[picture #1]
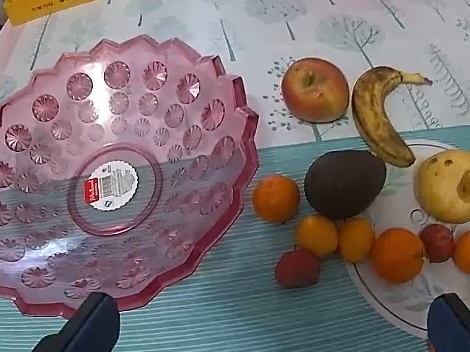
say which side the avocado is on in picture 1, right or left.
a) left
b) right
b
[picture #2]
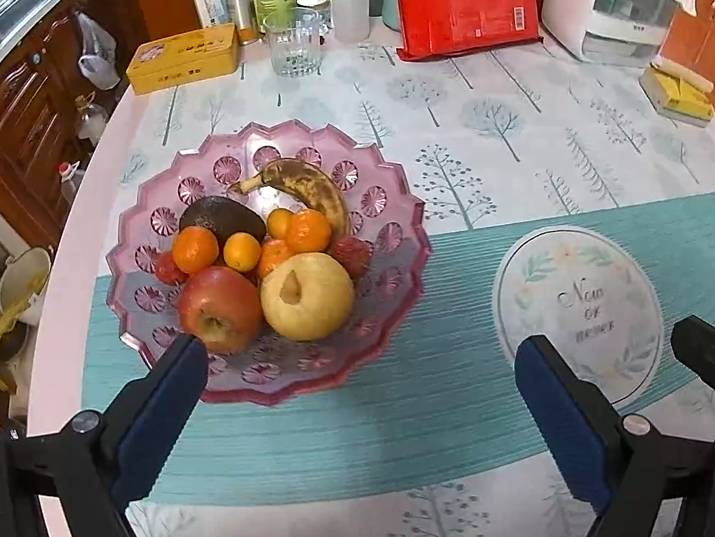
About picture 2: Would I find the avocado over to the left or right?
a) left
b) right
a
